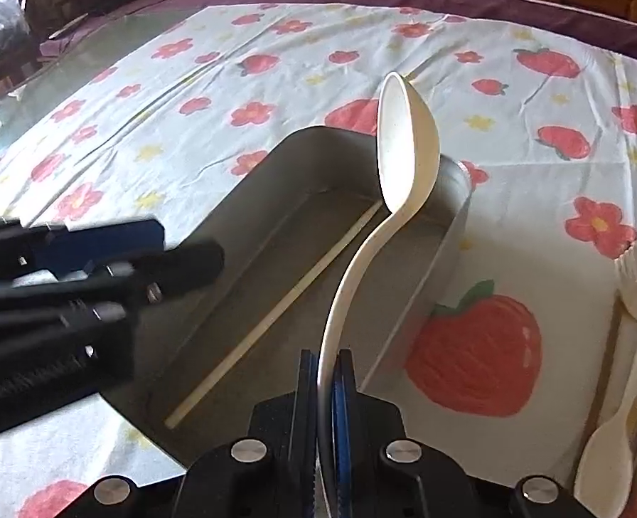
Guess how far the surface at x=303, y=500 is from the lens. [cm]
I'd estimate 7.0 centimeters.
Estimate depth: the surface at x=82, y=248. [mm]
Depth: 155 millimeters.
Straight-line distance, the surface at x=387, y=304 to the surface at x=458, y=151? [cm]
Estimated: 15.4 centimeters.
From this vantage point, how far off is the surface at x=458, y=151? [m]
0.326 meters or so.
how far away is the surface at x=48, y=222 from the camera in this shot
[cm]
Estimated at 34.6 centimeters.
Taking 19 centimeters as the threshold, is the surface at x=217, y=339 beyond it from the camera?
yes
